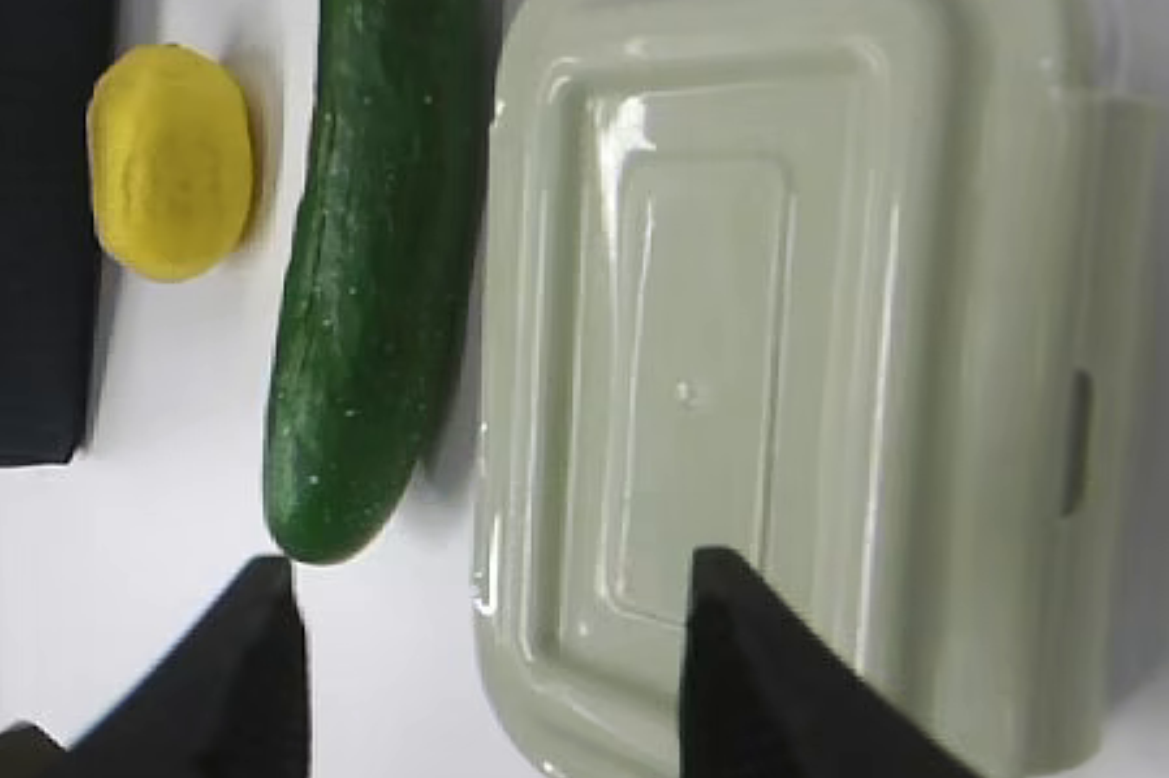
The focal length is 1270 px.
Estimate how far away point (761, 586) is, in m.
0.11
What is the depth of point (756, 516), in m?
0.18
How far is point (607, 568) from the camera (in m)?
0.20
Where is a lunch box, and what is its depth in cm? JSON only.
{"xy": [800, 316], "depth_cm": 17.2}
